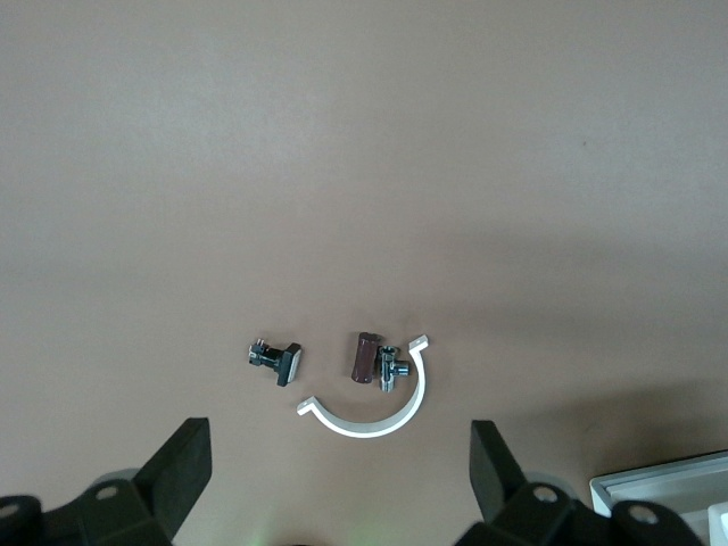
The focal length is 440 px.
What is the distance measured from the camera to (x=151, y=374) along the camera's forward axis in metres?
0.60

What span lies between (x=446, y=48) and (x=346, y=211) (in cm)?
22.0

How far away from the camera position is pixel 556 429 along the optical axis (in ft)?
2.00

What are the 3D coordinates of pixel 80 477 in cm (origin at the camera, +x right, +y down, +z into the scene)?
(-42.2, 29.3, 64.2)

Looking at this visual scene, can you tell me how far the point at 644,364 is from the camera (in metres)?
0.59

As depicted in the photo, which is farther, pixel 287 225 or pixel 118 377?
pixel 118 377

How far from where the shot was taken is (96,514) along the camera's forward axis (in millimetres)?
96

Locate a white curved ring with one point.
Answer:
(366, 430)

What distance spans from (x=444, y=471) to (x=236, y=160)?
50.8cm

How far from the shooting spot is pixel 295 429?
61.8cm

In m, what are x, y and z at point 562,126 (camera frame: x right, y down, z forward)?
(0.231, -0.179, 0.520)

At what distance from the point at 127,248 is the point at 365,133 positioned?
0.34 m

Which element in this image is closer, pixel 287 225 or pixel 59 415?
pixel 287 225

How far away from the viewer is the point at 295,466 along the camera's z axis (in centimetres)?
63.2

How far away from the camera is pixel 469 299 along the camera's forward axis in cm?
57.1

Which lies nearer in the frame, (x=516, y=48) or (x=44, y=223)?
(x=516, y=48)

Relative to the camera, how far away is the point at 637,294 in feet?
1.85
